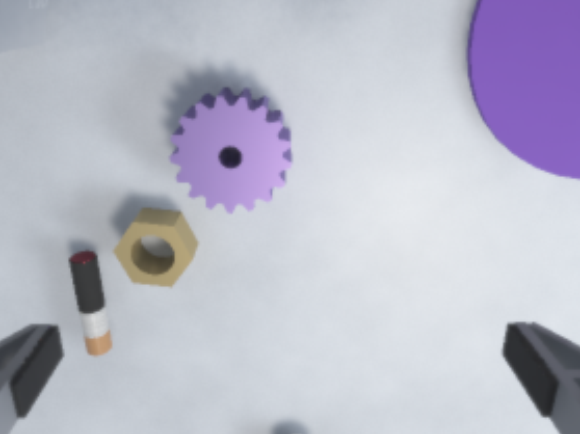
Question: Need depth of the spot at pixel (x=94, y=69) from the camera. Reply in plain English.
Answer: Measured from the camera, the spot at pixel (x=94, y=69) is 0.16 m away.

Question: I need to know which of the gear at pixel (x=227, y=167) and the battery at pixel (x=90, y=302) is farther from the camera. Reply in plain English.
Answer: Between the gear at pixel (x=227, y=167) and the battery at pixel (x=90, y=302), the object deeper in the scene is the battery.

Question: Determine the distance from the gear at pixel (x=227, y=167) to the nut at pixel (x=150, y=262). Reply in plain English.
Answer: The 3D distance between the gear at pixel (x=227, y=167) and the nut at pixel (x=150, y=262) comes to 0.05 m.

